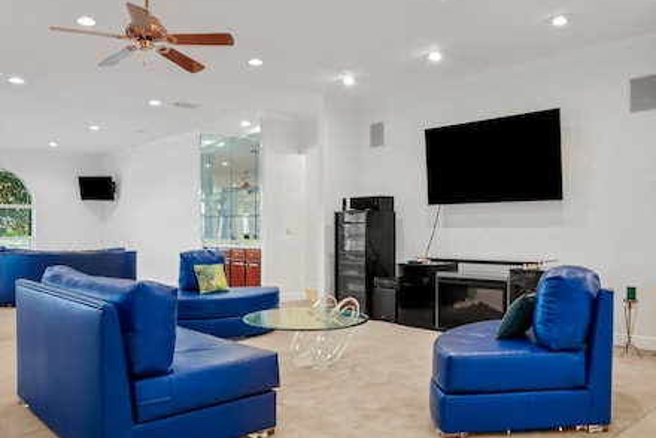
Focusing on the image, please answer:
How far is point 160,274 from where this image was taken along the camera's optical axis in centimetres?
1096

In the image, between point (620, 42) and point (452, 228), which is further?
point (452, 228)

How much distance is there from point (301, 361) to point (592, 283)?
2.30 m

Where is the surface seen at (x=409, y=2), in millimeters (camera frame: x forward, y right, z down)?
(4417, 644, -1740)

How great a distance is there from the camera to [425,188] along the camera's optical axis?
7.00 m

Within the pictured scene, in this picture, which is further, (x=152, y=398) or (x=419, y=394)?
(x=419, y=394)

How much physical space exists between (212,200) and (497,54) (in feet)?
18.5

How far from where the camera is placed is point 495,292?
231 inches

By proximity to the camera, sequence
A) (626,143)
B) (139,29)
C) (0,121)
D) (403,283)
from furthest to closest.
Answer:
(0,121) > (403,283) > (626,143) > (139,29)

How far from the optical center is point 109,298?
2.46 metres

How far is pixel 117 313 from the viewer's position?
2.36 metres

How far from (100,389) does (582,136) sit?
5.23m

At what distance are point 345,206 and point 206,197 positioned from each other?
346 cm

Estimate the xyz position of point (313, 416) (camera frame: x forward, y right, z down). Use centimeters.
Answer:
(328, -9, 120)

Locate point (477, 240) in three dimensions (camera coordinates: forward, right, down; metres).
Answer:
(6.52, 1.75, 0.26)

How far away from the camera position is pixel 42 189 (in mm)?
12147

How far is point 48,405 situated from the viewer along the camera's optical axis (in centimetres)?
286

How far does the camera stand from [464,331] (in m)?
3.65

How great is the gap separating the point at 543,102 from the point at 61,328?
17.4 ft

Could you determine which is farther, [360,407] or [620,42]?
[620,42]

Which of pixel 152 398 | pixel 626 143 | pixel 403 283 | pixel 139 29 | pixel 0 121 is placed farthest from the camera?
pixel 0 121

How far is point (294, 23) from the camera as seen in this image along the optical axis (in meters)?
4.78

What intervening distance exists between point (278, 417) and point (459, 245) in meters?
4.01
